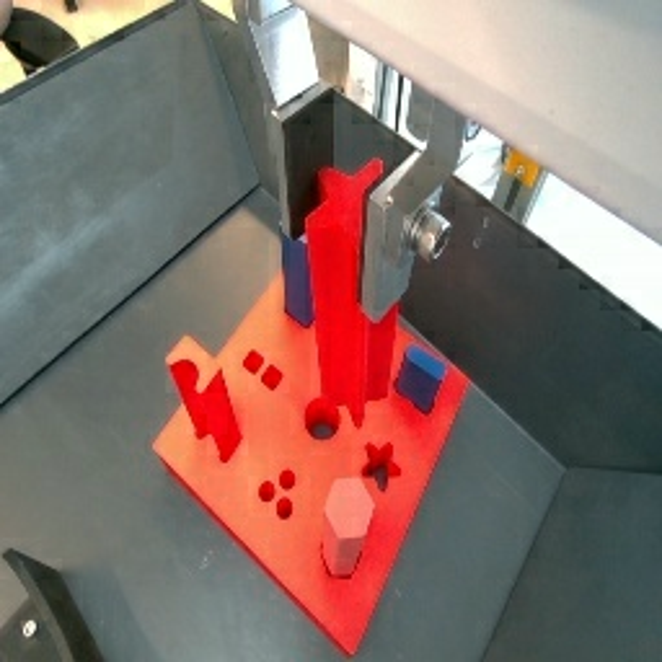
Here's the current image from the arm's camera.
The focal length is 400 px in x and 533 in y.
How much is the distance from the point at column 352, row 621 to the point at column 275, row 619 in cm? 8.4 centimetres.
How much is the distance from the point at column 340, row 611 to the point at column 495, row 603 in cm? 15.9 centimetres.
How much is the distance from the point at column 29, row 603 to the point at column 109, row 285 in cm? 26.9 centimetres.
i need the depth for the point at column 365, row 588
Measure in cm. 34.0 centimetres.
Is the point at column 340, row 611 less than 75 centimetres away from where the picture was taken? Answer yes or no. Yes.
